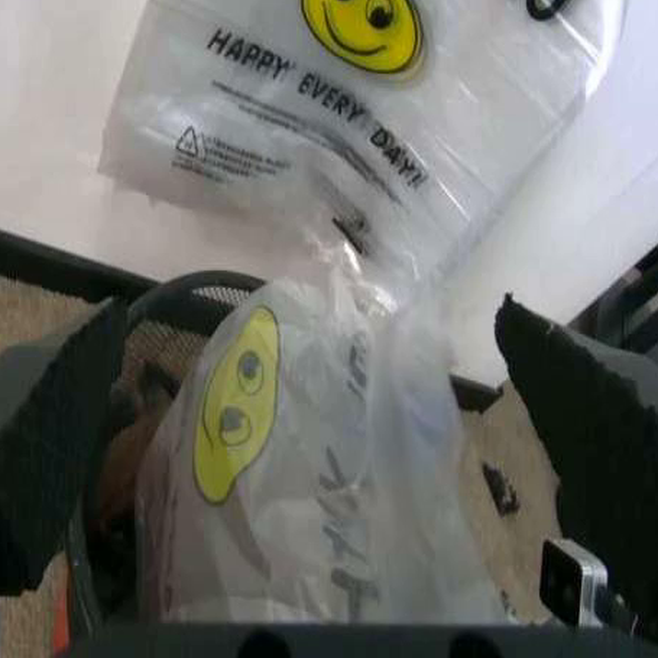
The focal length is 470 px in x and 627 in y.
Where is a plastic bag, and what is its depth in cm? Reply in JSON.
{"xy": [365, 104], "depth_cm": 40.8}
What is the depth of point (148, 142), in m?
0.350
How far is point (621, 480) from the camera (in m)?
0.083
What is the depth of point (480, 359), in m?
0.755
